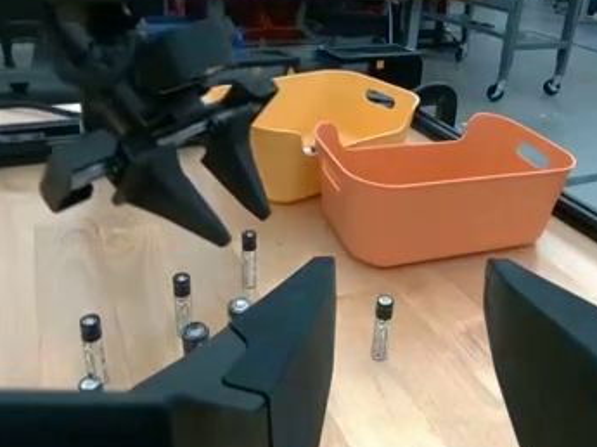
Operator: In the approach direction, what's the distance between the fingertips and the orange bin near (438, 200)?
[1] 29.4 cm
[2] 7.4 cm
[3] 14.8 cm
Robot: 1
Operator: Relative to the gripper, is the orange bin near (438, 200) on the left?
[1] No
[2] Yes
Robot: 1
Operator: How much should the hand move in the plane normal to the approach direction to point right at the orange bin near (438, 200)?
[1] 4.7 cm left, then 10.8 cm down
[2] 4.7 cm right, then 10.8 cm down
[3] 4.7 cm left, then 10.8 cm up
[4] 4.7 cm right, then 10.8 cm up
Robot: 2
